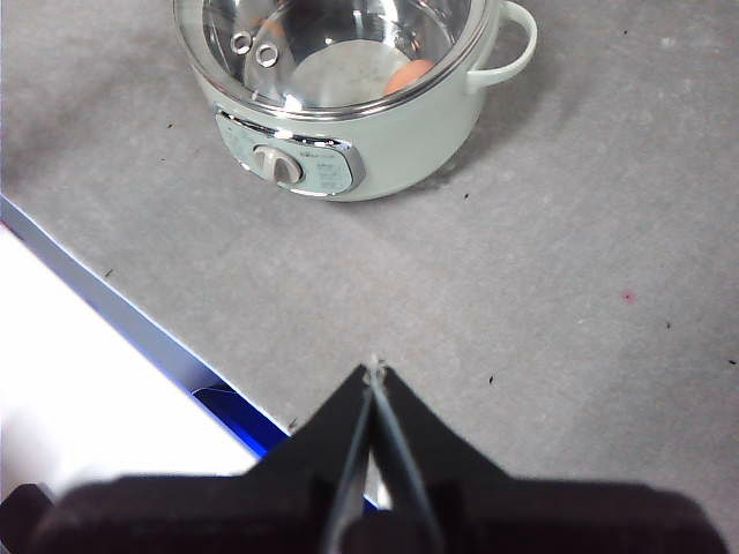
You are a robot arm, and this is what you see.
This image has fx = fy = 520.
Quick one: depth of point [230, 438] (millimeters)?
The depth is 420 mm.
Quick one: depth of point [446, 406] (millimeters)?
The depth is 410 mm.
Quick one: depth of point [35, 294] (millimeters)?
The depth is 474 mm.
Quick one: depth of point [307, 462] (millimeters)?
The depth is 82 mm.
